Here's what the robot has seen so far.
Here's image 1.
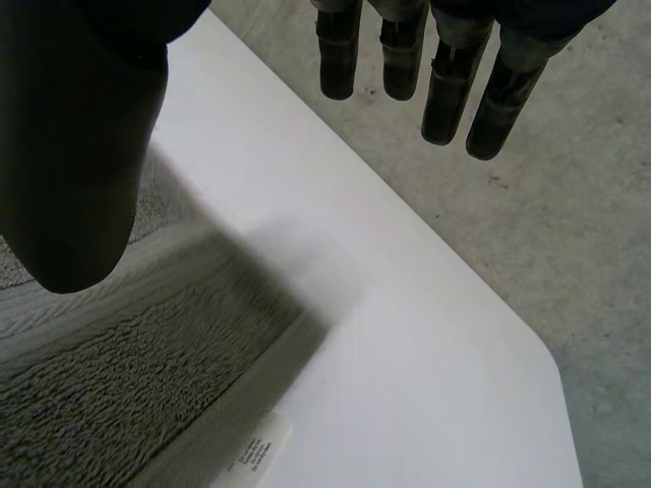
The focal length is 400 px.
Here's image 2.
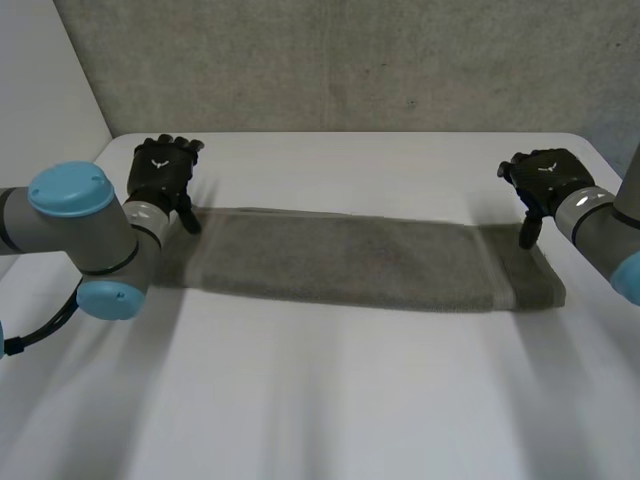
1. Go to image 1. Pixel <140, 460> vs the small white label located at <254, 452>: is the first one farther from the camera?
no
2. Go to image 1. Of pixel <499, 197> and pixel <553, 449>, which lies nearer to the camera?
pixel <553, 449>
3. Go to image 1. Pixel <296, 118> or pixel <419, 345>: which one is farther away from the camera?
pixel <296, 118>
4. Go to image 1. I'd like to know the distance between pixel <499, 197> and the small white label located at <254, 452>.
around 0.463 metres
